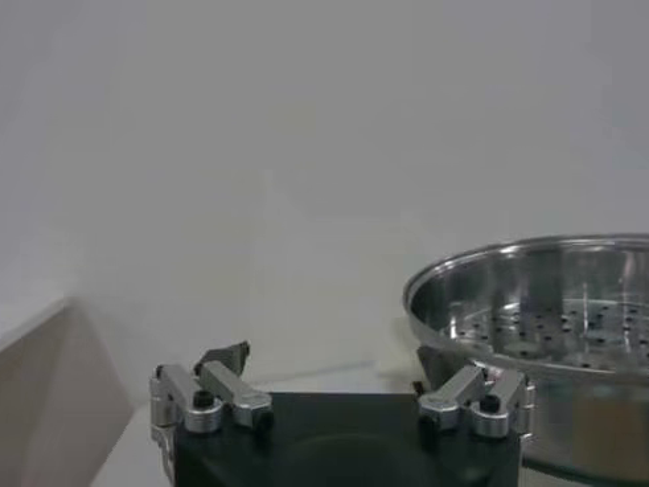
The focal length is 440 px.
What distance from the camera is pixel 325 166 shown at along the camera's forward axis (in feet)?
2.12

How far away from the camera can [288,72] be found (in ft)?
2.02

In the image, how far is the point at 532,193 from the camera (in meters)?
0.67

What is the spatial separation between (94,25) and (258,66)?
0.759ft

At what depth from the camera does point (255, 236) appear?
667mm

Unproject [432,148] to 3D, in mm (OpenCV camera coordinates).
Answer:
(161, -140, 648)

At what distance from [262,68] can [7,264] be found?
491 mm

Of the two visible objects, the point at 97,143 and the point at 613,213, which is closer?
the point at 97,143

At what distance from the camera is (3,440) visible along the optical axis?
730mm

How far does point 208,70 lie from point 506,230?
50.6 centimetres

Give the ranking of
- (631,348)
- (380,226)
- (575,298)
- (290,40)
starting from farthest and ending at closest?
(380,226) > (290,40) > (575,298) > (631,348)

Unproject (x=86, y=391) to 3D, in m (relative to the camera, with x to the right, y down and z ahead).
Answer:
(-0.398, 0.246, 0.715)

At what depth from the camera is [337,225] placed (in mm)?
669

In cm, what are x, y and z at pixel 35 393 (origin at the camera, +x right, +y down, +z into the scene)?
(-48.4, 25.0, 71.1)

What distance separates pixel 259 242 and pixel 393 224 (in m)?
0.21

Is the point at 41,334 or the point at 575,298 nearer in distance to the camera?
the point at 575,298

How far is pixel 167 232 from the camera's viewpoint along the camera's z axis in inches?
25.94

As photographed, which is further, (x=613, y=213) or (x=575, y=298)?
(x=613, y=213)

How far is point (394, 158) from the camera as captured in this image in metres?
0.65

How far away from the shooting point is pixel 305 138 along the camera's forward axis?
2.092 feet

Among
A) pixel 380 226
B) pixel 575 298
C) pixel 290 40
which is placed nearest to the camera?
pixel 575 298

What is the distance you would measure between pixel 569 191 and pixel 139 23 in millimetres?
674

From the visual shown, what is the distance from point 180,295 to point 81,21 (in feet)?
1.35
